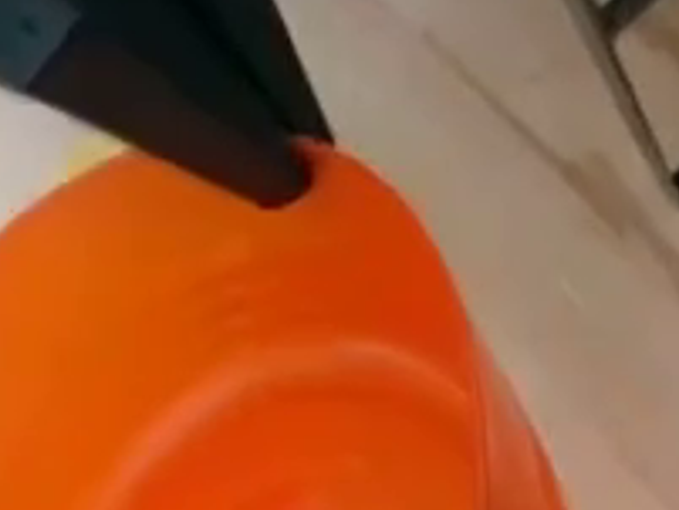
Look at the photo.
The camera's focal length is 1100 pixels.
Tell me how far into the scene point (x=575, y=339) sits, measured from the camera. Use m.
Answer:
0.335 m.
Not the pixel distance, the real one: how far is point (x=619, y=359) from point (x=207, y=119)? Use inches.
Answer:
8.6 in.
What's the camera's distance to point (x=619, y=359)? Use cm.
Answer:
32.9 cm.
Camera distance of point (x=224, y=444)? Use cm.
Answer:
17.2 cm.
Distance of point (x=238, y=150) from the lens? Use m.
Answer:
0.146 m.
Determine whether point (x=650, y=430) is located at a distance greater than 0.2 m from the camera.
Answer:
Yes.
